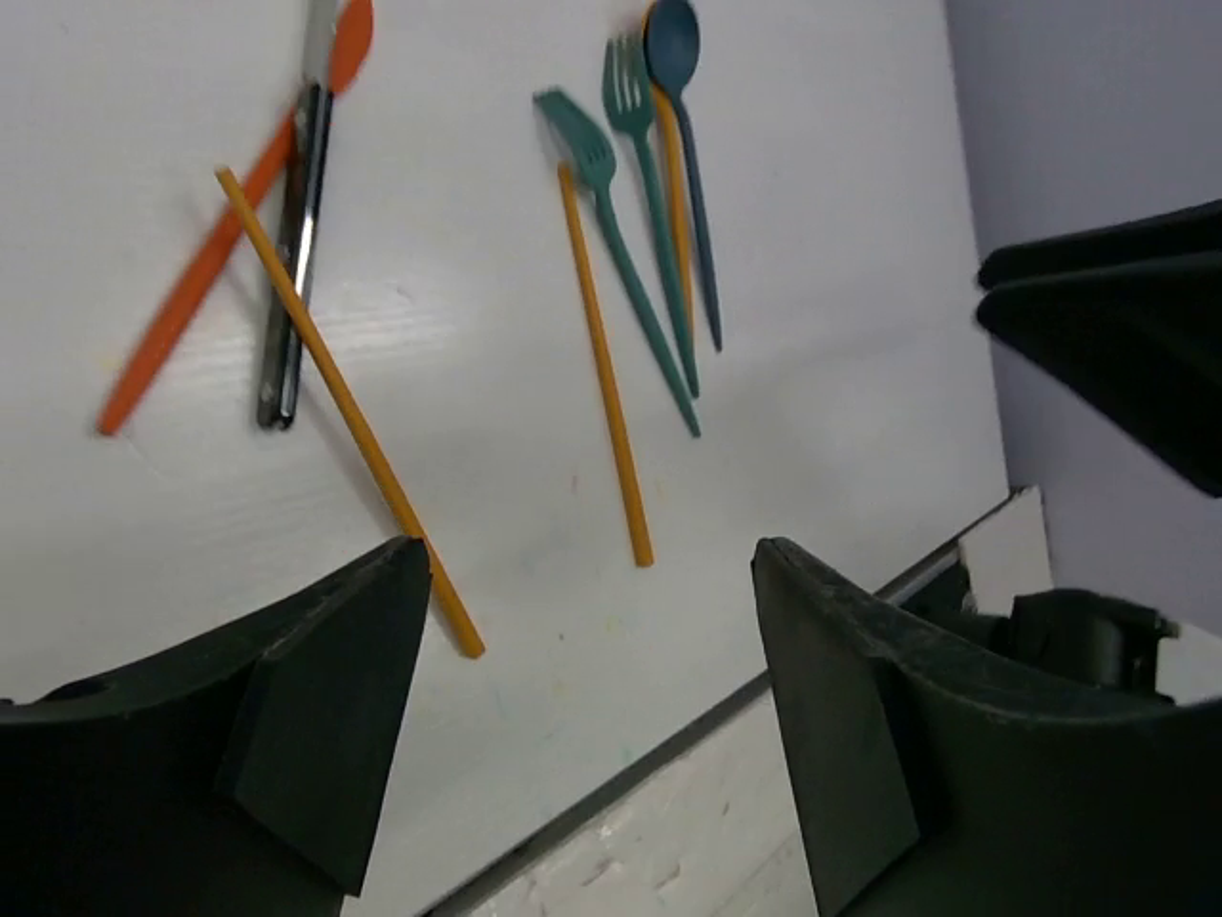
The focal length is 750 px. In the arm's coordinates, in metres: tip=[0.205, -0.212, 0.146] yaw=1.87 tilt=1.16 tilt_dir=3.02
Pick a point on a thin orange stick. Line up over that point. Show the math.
Thin orange stick: at (464, 631)
Where the gripper would land: (314, 551)
Gap right in the picture ≈ 0.056 m
Gap up in the picture ≈ -0.031 m
Picture right, in the arm's axes = (cos(yaw), sin(yaw)) = (cos(1.87), sin(1.87)) = (-0.295, 0.956)
Picture up, in the arm's axes = (-sin(yaw), cos(yaw)) = (-0.956, -0.295)
Move = gap right × picture right + gap up × picture up = 0.056 × (-0.295, 0.956) + (-0.031) × (-0.956, -0.295) = (0.013, 0.063) m
Target = tip + move = (0.205, -0.212) + (0.013, 0.063) = (0.218, -0.149) m
Distance to move = √(0.013² + 0.063²) = 0.064 m
Lined up before the move (within 0.02 m)? 0.064 ≥ 0.02, so no
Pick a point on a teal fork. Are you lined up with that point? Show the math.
Teal fork: at (592, 151)
Where the gripper would land: (314, 551)
Gap right in the picture ≈ 0.108 m
Gap up in the picture ≈ 0.175 m
Picture right, in the arm's axes = (cos(yaw), sin(yaw)) = (cos(1.87), sin(1.87)) = (-0.295, 0.956)
Picture up, in the arm's axes = (-sin(yaw), cos(yaw)) = (-0.956, -0.295)
Move = gap right × picture right + gap up × picture up = 0.108 × (-0.295, 0.956) + 0.175 × (-0.956, -0.295) = (-0.199, 0.052) m
Target = tip + move = (0.205, -0.212) + (-0.199, 0.052) = (0.006, -0.160) m
Distance to move = √((-0.199)² + 0.052²) = 0.206 m
Lined up (within 0.02 m)? 0.206 ≥ 0.02, so no
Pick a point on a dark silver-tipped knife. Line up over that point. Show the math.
Dark silver-tipped knife: at (302, 180)
Where the gripper would land: (314, 551)
Gap right in the picture ≈ -0.015 m
Gap up in the picture ≈ 0.122 m
Picture right, in the arm's axes = (cos(yaw), sin(yaw)) = (cos(1.87), sin(1.87)) = (-0.295, 0.956)
Picture up, in the arm's axes = (-sin(yaw), cos(yaw)) = (-0.956, -0.295)
Move = gap right × picture right + gap up × picture up = -0.015 × (-0.295, 0.956) + 0.122 × (-0.956, -0.295) = (-0.112, -0.050) m
Target = tip + move = (0.205, -0.212) + (-0.112, -0.050) = (0.093, -0.262) m
Distance to move = √((-0.112)² + (-0.050)²) = 0.123 m
Lined up before the move (within 0.02 m)? 0.123 ≥ 0.02, so no
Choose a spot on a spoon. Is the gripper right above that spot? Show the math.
Spoon: at (354, 27)
Where the gripper would land: (314, 551)
Gap right in the picture ≈ 0.004 m
Gap up in the picture ≈ 0.188 m
Picture right, in the arm's axes = (cos(yaw), sin(yaw)) = (cos(1.87), sin(1.87)) = (-0.295, 0.956)
Picture up, in the arm's axes = (-sin(yaw), cos(yaw)) = (-0.956, -0.295)
Move = gap right × picture right + gap up × picture up = 0.004 × (-0.295, 0.956) + 0.188 × (-0.956, -0.295) = (-0.181, -0.052) m
Target = tip + move = (0.205, -0.212) + (-0.181, -0.052) = (0.024, -0.264) m
Distance to move = √((-0.181)² + (-0.052)²) = 0.188 m
Lined up (within 0.02 m)? 0.188 ≥ 0.02, so no
